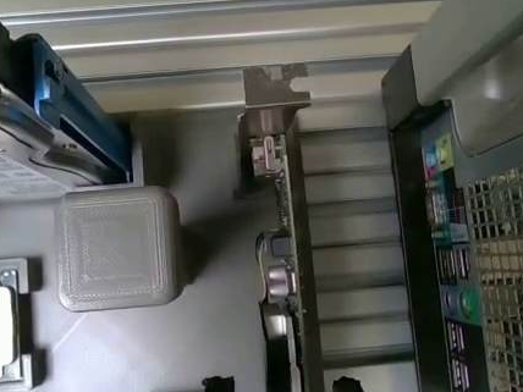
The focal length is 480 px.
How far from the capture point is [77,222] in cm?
11.3

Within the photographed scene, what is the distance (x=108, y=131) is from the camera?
195mm

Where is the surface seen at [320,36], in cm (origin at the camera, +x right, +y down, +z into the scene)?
(3.3, -9.1, 27.7)

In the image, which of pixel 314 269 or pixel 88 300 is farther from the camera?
pixel 314 269

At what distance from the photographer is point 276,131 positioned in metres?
0.175

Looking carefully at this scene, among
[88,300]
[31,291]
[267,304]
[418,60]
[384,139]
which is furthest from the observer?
[384,139]

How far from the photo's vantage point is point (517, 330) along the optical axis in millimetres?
179

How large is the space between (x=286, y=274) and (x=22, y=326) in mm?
149

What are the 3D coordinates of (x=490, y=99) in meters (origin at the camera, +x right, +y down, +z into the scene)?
(0.094, -0.040, 0.201)

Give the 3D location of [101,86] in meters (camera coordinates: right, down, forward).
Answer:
(-0.089, -0.061, 0.268)

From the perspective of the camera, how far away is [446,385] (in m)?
0.234

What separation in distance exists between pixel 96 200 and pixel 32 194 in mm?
132

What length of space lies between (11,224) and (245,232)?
12.4 centimetres

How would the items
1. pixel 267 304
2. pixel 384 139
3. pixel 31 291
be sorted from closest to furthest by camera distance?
pixel 267 304, pixel 31 291, pixel 384 139

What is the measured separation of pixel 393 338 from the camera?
0.256 meters

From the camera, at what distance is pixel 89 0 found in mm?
275

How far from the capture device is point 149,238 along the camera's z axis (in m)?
0.112

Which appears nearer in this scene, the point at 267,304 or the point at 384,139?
the point at 267,304

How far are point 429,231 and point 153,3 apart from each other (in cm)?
19.7

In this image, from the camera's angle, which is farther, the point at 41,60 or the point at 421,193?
the point at 421,193

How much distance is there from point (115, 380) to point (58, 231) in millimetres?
157

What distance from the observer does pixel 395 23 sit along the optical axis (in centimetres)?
27.9

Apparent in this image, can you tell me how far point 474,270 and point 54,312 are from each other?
0.672 ft
